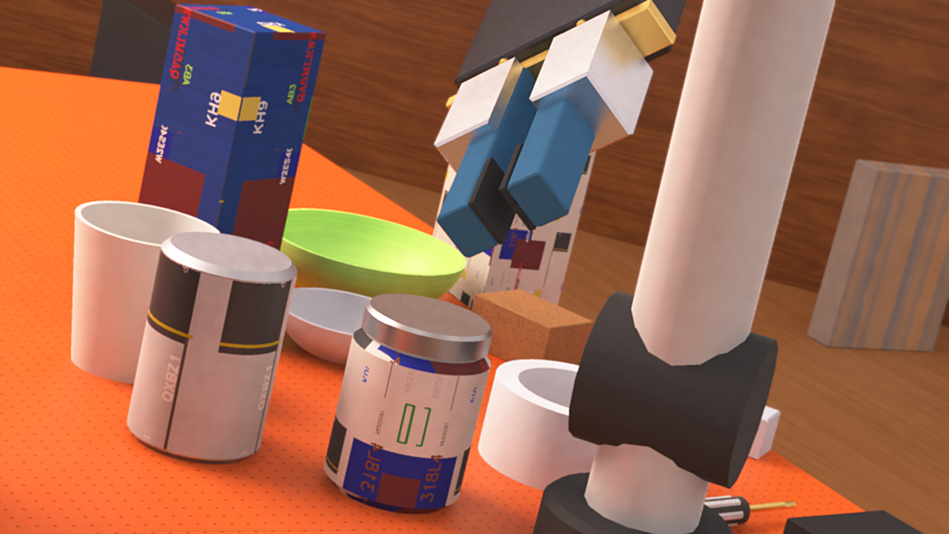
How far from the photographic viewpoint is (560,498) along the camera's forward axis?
3.530 feet

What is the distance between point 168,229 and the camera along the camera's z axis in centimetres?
124.3

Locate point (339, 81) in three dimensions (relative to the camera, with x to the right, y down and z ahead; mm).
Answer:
(-315, -435, 4827)

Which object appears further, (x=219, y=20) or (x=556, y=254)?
(x=556, y=254)

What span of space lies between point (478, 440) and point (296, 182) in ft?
1.909

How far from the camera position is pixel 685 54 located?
15.347 feet

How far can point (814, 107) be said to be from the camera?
4.654 metres

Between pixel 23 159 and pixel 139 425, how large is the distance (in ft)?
1.914

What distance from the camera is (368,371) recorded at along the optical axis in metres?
1.084

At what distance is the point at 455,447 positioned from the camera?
43.20 inches

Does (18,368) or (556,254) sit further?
(556,254)

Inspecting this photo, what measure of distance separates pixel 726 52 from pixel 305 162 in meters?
0.915

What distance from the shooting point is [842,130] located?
15.272 ft

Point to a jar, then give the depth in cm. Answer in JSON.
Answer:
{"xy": [409, 403], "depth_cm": 107.8}

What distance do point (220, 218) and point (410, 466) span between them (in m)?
0.274

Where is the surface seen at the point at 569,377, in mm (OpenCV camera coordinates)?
(58, 68, 1257)

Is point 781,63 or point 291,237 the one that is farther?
point 291,237

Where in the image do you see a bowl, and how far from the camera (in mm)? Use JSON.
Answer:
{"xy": [368, 251], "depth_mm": 1524}

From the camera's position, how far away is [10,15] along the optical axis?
492.8 cm
